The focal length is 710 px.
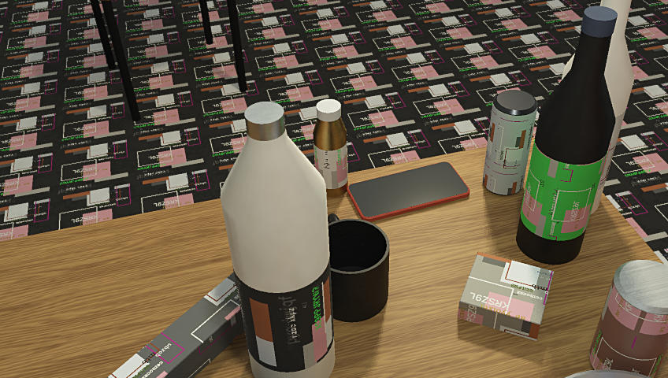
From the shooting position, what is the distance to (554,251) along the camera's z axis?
2.668 ft

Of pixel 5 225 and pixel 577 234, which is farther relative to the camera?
pixel 5 225

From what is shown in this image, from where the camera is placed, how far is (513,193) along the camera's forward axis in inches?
36.12

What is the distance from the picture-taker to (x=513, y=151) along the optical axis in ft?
2.856

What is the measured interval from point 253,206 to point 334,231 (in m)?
0.246

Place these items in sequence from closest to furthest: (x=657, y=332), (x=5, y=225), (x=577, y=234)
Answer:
1. (x=657, y=332)
2. (x=577, y=234)
3. (x=5, y=225)

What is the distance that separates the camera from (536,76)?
2.486 m

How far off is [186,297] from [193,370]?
0.111 meters

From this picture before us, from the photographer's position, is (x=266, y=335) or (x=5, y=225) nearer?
(x=266, y=335)

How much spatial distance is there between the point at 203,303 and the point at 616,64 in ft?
1.673

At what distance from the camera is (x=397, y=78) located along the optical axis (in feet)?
8.230

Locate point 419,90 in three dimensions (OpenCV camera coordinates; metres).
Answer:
(0.296, -0.342, 2.446)

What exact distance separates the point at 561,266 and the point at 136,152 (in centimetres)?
167.2

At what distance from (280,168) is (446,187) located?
42.4cm

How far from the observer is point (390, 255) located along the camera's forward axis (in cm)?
84.8

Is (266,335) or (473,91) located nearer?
(266,335)

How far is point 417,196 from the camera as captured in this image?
915 mm

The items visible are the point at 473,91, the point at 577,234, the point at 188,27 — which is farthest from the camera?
the point at 188,27

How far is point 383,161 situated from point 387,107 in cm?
29.4

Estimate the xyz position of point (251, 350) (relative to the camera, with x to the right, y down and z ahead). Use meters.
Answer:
(-0.080, 0.156, 0.685)

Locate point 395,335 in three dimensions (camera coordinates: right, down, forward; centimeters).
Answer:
(6.5, 15.7, 75.8)

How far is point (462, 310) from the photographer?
2.497 ft

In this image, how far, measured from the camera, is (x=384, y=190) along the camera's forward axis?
0.925 metres
